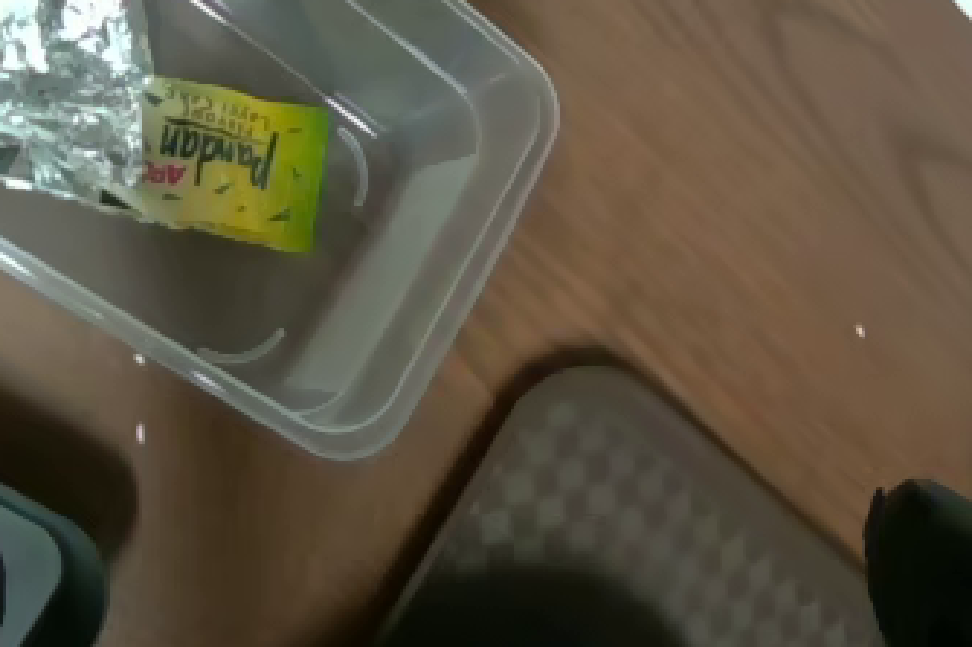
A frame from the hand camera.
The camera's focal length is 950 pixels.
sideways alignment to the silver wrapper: Left by 118 mm
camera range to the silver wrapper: 290 mm
